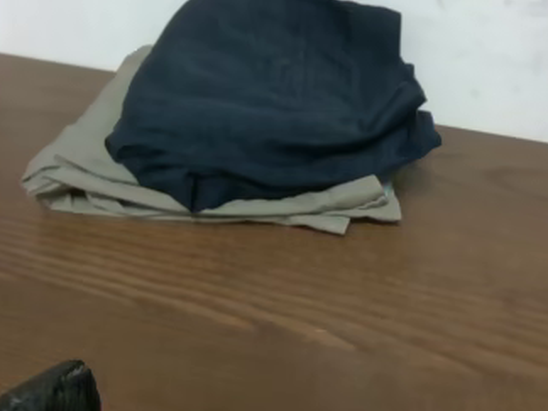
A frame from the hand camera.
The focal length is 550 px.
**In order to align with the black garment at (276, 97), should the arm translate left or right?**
left

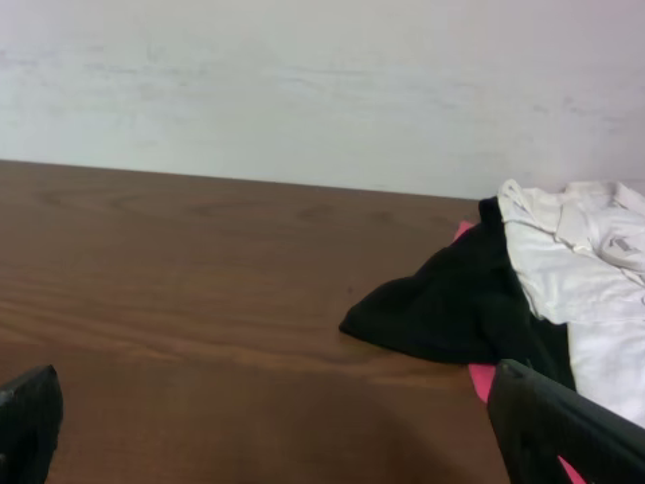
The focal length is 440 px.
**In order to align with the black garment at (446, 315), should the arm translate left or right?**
right

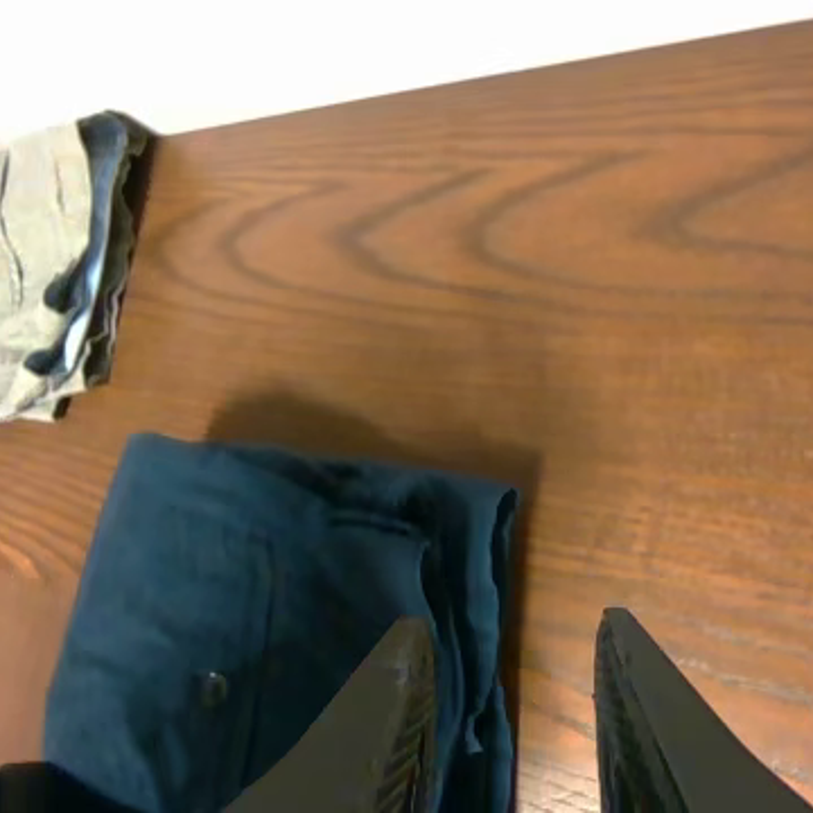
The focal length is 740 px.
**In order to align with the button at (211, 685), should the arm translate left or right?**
left

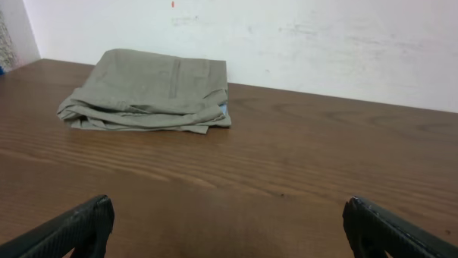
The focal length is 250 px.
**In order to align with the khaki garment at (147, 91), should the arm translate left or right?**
left

